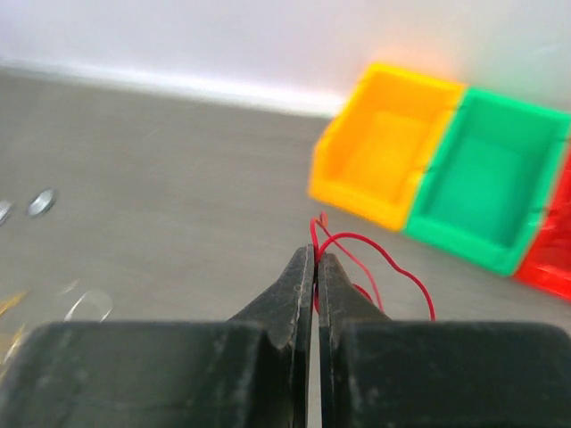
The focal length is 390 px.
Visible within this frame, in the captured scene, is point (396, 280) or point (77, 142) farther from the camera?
point (77, 142)

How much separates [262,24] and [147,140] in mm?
257

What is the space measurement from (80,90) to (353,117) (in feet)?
1.697

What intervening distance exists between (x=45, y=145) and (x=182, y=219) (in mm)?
312

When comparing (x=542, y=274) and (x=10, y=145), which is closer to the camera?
(x=542, y=274)

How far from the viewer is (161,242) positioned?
20.94 inches

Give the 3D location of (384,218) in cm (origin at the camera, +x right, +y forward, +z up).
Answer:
(11.3, 43.0, -0.5)

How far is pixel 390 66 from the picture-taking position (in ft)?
1.545

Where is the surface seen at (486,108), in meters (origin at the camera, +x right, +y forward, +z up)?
(0.233, 0.425, 0.123)

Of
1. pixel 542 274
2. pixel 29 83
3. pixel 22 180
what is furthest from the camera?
pixel 29 83

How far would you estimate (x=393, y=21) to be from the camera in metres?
0.419

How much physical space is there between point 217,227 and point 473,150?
13.66 inches

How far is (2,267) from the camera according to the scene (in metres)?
0.580

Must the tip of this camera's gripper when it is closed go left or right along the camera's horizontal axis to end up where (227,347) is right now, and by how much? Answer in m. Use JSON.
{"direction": "left", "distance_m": 0.017}

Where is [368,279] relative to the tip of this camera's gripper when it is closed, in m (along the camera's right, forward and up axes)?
(0.084, 0.291, -0.059)

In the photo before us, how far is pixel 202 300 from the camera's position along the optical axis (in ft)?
1.577

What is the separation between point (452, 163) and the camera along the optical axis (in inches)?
18.49

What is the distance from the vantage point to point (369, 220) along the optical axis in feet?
1.544

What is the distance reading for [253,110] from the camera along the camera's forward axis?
598 mm

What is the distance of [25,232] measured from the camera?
1.963 ft

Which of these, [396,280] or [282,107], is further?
[282,107]

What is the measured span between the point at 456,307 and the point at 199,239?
32.7cm

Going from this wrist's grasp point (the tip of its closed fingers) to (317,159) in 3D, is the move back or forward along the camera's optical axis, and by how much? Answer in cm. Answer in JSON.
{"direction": "forward", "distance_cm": 30.2}

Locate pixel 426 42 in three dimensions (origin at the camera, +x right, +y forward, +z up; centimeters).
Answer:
(16.2, 42.6, 19.7)

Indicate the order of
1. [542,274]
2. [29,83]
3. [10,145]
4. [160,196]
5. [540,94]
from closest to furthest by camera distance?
[542,274]
[540,94]
[160,196]
[10,145]
[29,83]

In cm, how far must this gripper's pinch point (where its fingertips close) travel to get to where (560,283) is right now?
32.9

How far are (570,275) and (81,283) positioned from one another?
1.892 feet
